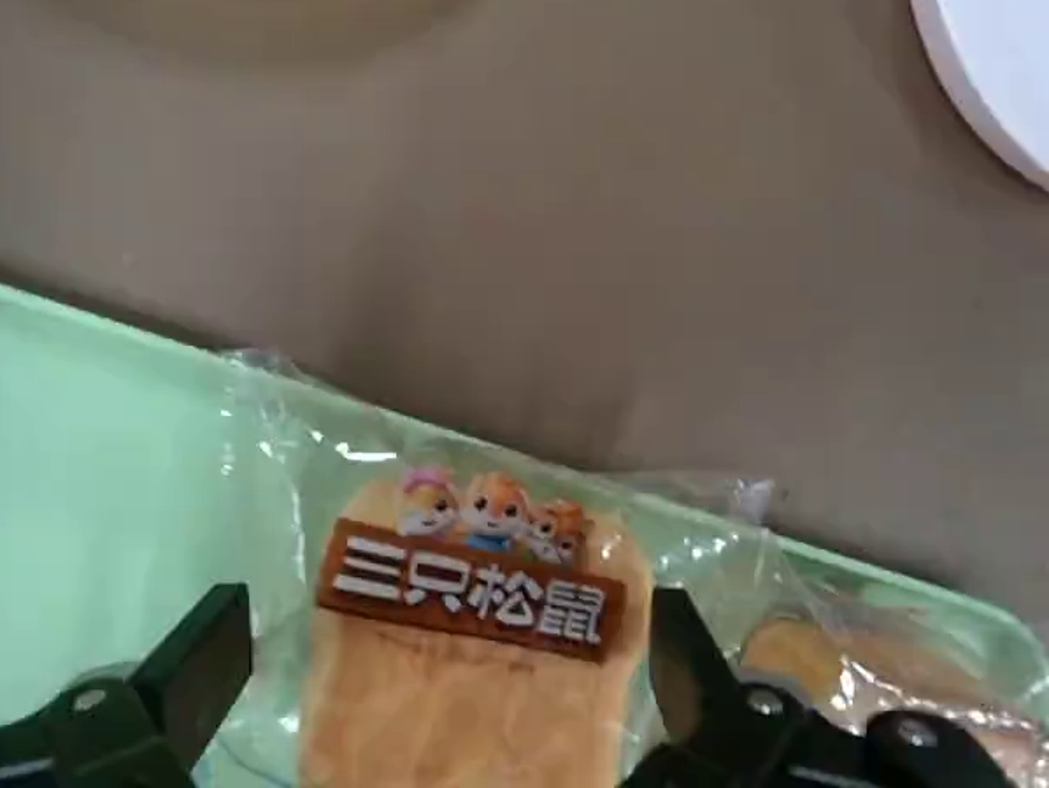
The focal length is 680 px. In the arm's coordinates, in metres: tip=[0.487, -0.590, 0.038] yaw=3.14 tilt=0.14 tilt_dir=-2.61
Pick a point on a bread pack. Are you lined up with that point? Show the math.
Bread pack: at (472, 685)
Where the gripper would land: (454, 597)
Gap right in the image ≈ 0.004 m
Gap up in the image ≈ -0.017 m
Image right, in the arm's axes = (cos(yaw), sin(yaw)) = (cos(3.14), sin(3.14)) = (-1.000, 0.002)
Image up, in the arm's axes = (-sin(yaw), cos(yaw)) = (-0.002, -1.000)
Move = gap right × image right + gap up × image up = 0.004 × (-1.000, 0.002) + (-0.017) × (-0.002, -1.000) = (-0.004, 0.017) m
Target = tip + move = (0.487, -0.590) + (-0.004, 0.017) = (0.483, -0.573) m
Distance to move = √((-0.004)² + 0.017²) = 0.017 m
Lined up (within 0.02 m)? 0.017 < 0.02, so yes
